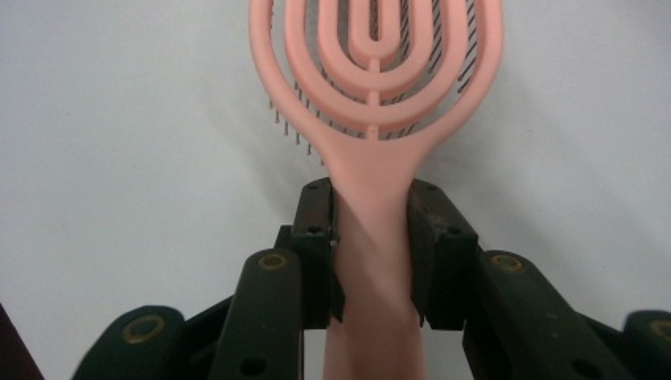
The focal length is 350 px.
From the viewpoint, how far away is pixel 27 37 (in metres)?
0.146

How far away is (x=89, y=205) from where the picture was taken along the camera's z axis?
137mm

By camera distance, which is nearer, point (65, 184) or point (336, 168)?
point (336, 168)

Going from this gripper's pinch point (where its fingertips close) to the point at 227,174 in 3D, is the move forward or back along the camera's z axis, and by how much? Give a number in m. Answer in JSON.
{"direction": "forward", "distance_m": 0.027}

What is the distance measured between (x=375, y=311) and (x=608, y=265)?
0.117 m

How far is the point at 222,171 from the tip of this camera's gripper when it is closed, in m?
0.062

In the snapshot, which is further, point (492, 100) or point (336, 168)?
point (492, 100)

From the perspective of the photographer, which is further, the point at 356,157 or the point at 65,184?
the point at 65,184

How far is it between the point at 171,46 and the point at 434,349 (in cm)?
16.2

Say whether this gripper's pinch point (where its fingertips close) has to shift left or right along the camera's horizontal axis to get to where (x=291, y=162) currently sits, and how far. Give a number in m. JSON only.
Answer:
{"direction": "left", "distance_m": 0.026}

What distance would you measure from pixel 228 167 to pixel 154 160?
0.031 m

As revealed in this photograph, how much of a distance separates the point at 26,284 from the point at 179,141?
0.080 m

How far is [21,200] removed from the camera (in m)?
0.137

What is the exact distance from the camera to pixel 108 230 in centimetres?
13.6

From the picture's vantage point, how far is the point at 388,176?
0.081m

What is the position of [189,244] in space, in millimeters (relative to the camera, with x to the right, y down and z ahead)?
(-58, 22, 135)

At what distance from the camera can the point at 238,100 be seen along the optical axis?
0.469ft

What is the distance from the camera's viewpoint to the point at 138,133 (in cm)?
14.1

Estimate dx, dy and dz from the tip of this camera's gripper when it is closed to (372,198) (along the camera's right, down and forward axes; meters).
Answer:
(0.000, -0.004, -0.033)

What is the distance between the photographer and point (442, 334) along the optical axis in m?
0.126

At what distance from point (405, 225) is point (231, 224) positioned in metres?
0.081

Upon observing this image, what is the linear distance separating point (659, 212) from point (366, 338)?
14.2 cm

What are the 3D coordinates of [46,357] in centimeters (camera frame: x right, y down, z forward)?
(-10.9, 6.4, 13.0)

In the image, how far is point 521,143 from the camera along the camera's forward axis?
0.463 ft

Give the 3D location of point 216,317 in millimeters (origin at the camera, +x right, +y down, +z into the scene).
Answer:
(-22, 23, 62)
